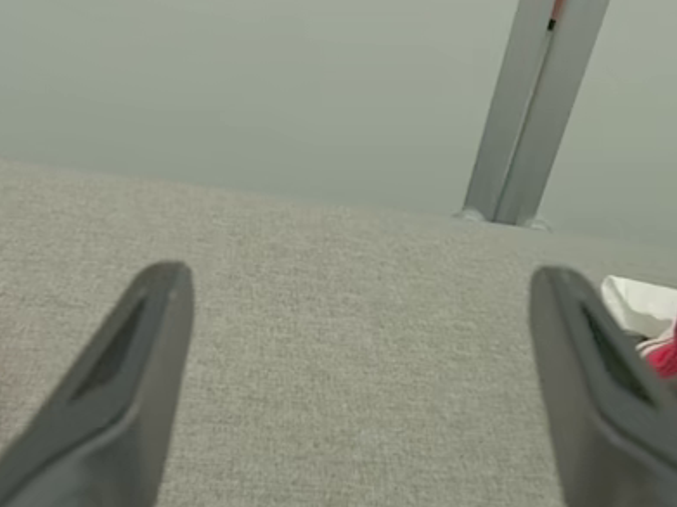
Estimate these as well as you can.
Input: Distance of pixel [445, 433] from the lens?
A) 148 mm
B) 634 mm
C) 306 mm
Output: C)
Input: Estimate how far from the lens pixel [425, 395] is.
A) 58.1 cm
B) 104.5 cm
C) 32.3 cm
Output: C)
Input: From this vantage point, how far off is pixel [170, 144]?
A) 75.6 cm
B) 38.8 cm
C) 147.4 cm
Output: A)
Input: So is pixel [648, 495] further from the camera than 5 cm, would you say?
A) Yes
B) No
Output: A)
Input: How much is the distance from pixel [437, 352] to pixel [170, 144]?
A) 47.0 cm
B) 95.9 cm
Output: A)
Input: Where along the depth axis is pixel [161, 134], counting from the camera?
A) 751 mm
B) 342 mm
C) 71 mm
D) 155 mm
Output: A)
